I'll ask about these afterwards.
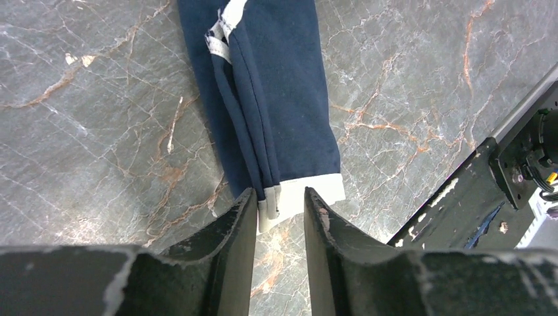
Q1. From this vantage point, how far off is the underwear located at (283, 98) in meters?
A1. Close to 0.183m.

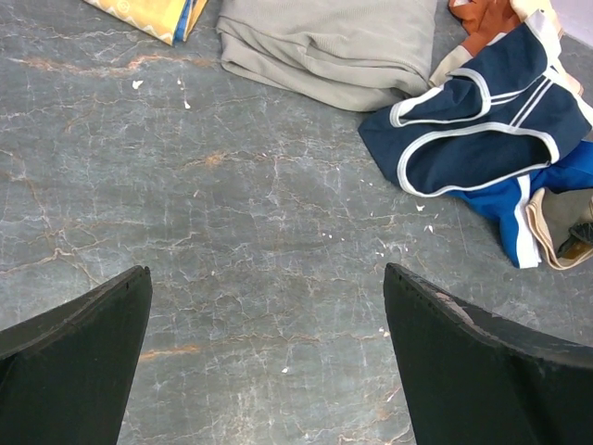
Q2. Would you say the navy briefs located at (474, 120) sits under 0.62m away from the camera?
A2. Yes.

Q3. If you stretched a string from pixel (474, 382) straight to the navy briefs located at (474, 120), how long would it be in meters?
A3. Best guess: 0.415m.

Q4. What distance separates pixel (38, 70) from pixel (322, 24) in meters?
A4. approx 0.269m

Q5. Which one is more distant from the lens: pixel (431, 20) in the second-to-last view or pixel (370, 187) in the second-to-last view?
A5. That's pixel (431, 20) in the second-to-last view.

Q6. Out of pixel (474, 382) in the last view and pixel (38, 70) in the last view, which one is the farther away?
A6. Farther: pixel (38, 70) in the last view

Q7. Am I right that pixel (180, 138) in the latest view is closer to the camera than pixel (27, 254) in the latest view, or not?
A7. No.

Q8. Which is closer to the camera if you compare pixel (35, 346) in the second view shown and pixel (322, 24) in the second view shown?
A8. I'd say pixel (35, 346) in the second view shown.

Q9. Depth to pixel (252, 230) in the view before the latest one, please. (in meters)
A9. Estimated at 0.135m.

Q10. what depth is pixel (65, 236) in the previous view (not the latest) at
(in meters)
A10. It's about 0.138m away.

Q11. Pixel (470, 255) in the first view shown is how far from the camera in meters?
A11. The camera is 0.033m from pixel (470, 255) in the first view shown.

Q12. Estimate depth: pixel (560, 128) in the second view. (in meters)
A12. The depth is 0.411m.

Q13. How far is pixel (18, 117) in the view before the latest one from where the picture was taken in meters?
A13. About 0.133m from the camera.

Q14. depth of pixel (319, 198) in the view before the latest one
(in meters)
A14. It's 0.129m away.

